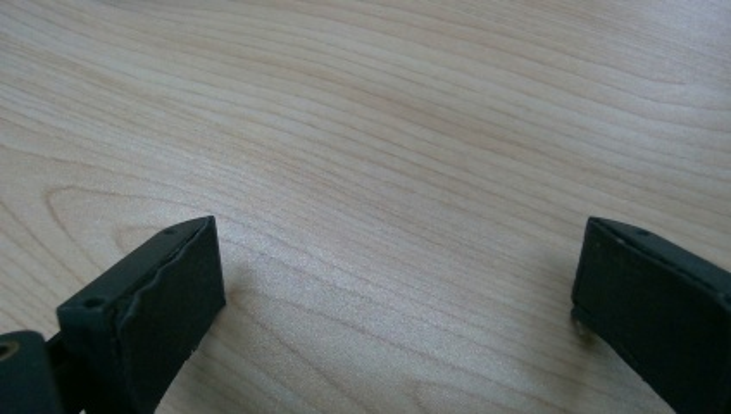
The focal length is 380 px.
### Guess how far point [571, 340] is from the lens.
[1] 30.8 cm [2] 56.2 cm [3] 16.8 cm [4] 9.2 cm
[4]

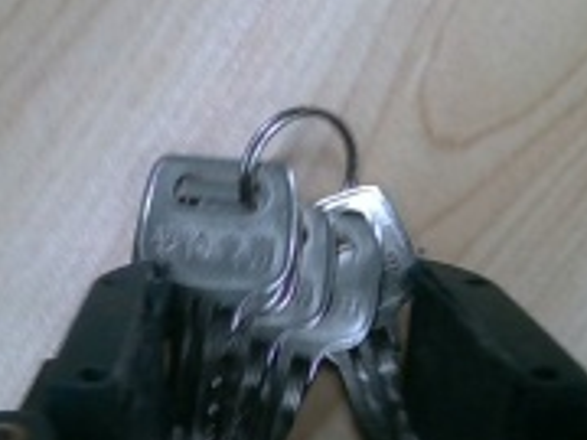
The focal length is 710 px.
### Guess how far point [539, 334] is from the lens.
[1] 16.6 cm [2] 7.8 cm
[2]

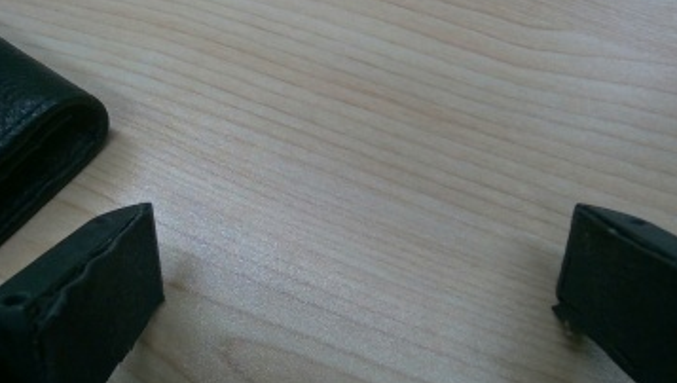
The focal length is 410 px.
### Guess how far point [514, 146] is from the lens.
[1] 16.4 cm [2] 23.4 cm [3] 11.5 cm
[3]

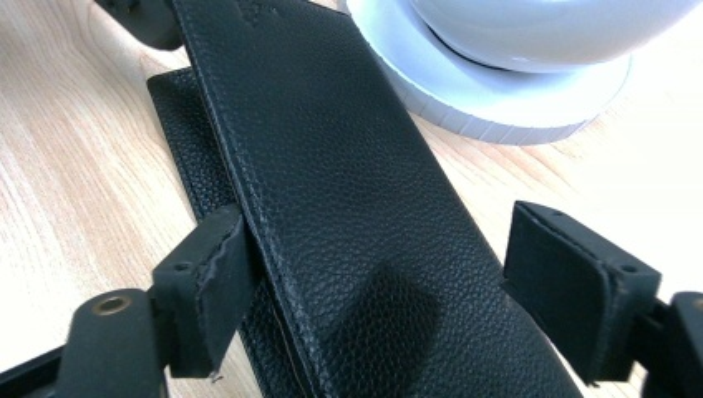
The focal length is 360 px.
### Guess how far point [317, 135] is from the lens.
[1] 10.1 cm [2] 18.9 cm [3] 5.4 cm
[1]

